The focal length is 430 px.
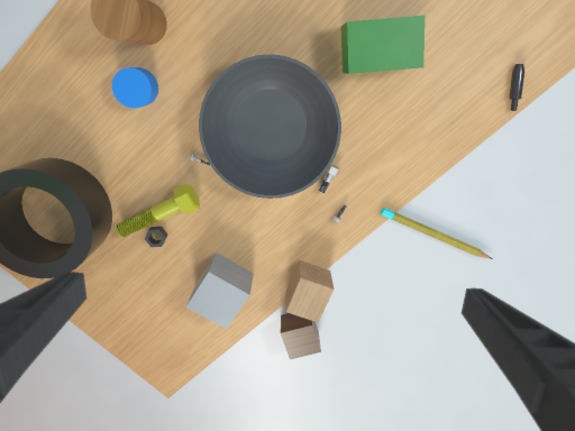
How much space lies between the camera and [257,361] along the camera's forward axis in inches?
19.93

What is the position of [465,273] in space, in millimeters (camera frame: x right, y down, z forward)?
(195, 63, 468)

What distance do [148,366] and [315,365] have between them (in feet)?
0.647

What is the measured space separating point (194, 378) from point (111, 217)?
0.719ft

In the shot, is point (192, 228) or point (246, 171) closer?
point (246, 171)

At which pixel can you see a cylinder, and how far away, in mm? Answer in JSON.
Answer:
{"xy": [129, 20], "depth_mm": 317}

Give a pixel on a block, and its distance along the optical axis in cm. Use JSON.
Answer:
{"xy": [383, 44], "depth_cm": 35.0}

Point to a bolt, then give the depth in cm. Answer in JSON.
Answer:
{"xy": [329, 177], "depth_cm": 42.0}

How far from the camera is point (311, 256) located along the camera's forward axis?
0.460m

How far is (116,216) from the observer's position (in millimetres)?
445

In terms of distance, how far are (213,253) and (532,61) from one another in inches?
14.23

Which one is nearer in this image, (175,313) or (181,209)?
(181,209)

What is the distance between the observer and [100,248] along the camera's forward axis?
17.98 inches

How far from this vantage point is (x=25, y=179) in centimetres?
38.2

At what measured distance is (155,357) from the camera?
19.79 inches

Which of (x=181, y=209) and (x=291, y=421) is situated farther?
(x=291, y=421)

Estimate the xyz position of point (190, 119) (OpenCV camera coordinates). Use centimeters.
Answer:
(-9.4, -9.3, 41.2)

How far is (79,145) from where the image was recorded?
42.0 cm

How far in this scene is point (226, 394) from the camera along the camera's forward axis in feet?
1.713

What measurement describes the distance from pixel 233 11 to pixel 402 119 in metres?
0.185

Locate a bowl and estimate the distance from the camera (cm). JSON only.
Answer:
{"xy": [270, 126], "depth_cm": 41.0}
